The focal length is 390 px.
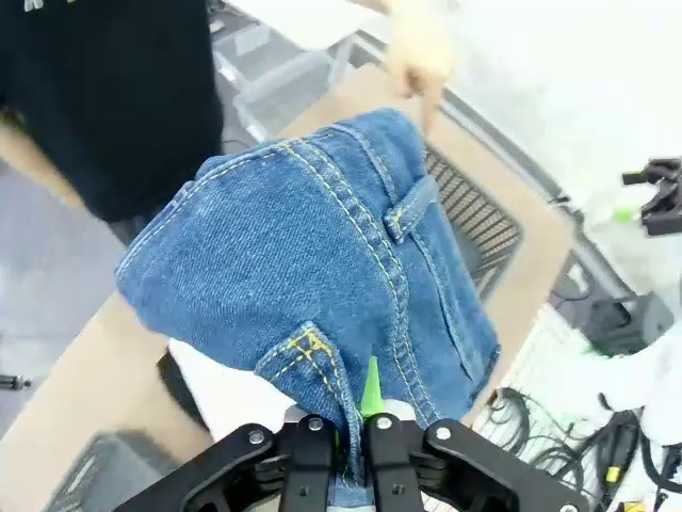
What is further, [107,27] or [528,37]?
[528,37]

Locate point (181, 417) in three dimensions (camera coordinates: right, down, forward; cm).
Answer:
(-24.3, 24.4, 52.5)

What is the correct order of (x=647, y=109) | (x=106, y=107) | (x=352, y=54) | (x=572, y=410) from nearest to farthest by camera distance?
(x=106, y=107), (x=572, y=410), (x=647, y=109), (x=352, y=54)

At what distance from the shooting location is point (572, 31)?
1151mm

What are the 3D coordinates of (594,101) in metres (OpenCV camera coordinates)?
(1.100, -0.680, 1.312)

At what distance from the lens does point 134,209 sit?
0.697m

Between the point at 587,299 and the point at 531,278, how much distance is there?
1.411m

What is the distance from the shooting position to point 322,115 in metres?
0.711

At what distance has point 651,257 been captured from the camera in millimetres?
1498

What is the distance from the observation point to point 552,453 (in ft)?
2.403

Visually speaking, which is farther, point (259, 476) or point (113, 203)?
point (113, 203)

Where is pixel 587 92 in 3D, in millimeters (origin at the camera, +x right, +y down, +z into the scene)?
(1065, -716, 1303)

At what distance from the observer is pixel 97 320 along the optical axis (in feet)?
1.780

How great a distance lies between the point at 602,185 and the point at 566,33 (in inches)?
30.28

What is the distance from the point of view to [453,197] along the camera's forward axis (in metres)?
0.630

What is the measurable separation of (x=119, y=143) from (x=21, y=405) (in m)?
1.433

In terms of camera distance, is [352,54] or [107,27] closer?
[107,27]

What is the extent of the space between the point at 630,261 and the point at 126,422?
2206mm

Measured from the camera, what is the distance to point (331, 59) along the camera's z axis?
1.818 metres

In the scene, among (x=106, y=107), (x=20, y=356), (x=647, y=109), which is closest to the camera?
(x=106, y=107)

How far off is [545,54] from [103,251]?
2062 mm

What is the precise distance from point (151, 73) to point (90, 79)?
0.333 feet

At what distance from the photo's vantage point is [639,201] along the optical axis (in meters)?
1.433
